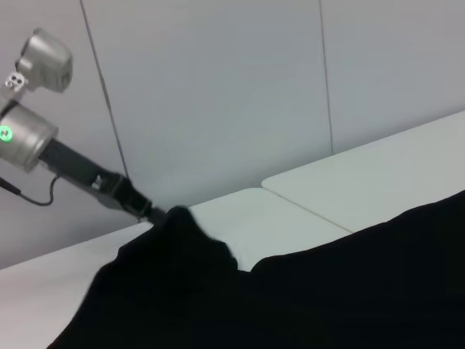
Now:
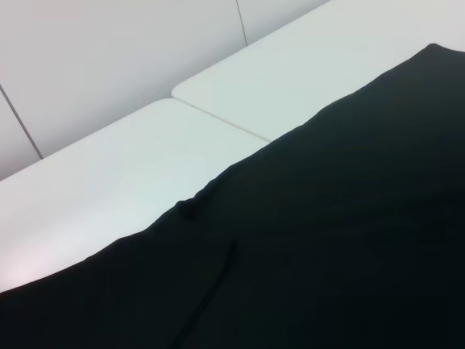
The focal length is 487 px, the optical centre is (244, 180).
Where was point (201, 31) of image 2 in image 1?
[295, 136]
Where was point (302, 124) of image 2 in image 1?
[384, 222]
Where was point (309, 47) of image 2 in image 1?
[393, 161]
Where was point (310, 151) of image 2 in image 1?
[391, 245]
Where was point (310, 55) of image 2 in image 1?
[393, 168]
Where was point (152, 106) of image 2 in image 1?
[242, 192]
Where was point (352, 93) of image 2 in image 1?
[434, 202]
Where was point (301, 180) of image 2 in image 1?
[382, 267]
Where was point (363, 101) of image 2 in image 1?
[445, 211]
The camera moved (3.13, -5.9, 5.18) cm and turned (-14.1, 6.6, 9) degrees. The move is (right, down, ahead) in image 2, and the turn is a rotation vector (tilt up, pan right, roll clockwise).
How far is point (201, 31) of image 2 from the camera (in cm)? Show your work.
In image 1: (295, 136)
Lens distortion: small
Corrected for the turn = (295, 136) rotated by (14.1, -6.6, -9) degrees = (222, 7)
Disparity in y = 7 - 31 = -24 px
Pixels from centre = 7 - 180 = -173 px
Depth = (focal length * move down - pixels from centre * move ahead) / disparity = (487 * (-5.9) - (-173) * 5.18) / (-24) = (-2873.3 - (-896.14)) / (-24) = -1977.16 / (-24) = 82.4 cm
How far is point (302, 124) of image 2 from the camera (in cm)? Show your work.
In image 1: (384, 222)
Lens distortion: small
Corrected for the turn = (384, 222) rotated by (14.1, -6.6, -9) degrees = (322, 84)
Disparity in y = 84 - 124 = -40 px
Pixels from centre = 84 - 180 = -96 px
Depth = (focal length * move down - pixels from centre * move ahead) / disparity = (487 * (-5.9) - (-96) * 5.18) / (-40) = (-2873.3 - (-497.28)) / (-40) = -2376.02 / (-40) = 59.4 cm
